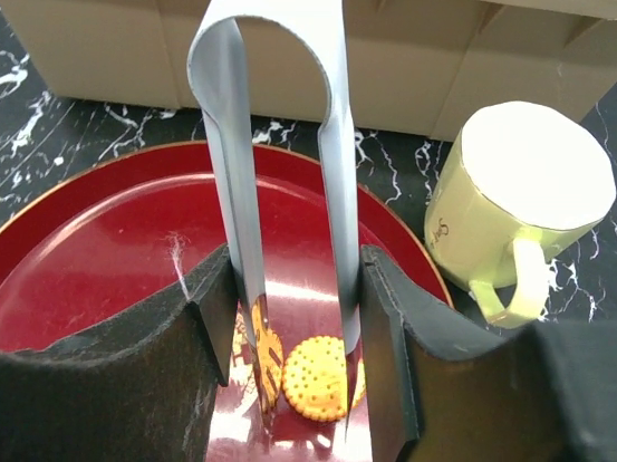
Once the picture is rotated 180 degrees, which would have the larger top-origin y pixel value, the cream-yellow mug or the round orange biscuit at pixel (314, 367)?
The cream-yellow mug
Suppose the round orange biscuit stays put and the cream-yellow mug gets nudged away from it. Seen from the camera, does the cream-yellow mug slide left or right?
Right
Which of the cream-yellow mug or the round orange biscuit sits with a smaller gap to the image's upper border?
The cream-yellow mug
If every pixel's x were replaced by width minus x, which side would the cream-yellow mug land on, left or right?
Left
